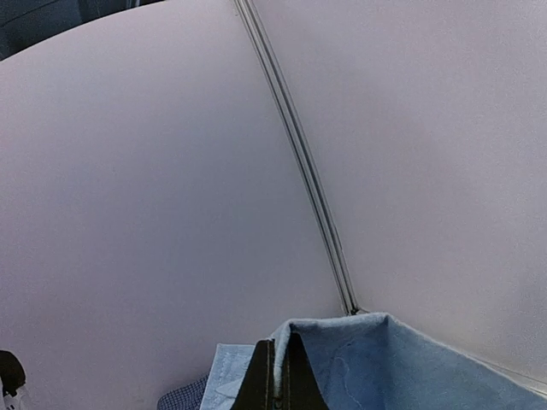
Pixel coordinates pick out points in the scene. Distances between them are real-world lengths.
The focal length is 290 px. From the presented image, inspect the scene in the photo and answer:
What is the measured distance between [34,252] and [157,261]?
269 millimetres

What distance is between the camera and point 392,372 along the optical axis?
13.0 centimetres

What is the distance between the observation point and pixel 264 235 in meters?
0.696

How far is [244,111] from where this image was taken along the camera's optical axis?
0.665m

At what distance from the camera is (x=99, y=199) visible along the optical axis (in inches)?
20.67

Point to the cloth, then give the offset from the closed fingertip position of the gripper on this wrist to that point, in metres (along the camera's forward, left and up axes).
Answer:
(410, 367), offset (0.032, -0.075, -0.035)

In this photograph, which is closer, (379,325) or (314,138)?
(379,325)

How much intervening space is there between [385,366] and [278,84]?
0.671 meters

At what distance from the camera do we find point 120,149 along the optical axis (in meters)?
0.543

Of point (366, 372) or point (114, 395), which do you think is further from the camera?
point (114, 395)

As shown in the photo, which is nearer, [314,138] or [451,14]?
[451,14]

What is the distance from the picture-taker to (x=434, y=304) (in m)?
0.523

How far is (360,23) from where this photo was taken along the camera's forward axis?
0.420 meters

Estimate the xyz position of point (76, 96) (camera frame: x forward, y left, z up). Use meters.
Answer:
(0.492, 0.390, 0.219)

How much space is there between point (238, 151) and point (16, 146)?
0.494m

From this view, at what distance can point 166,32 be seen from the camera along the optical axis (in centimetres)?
57.0

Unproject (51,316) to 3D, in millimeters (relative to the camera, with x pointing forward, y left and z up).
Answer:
(473, 451, -239)

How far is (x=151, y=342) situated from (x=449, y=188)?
2.187ft
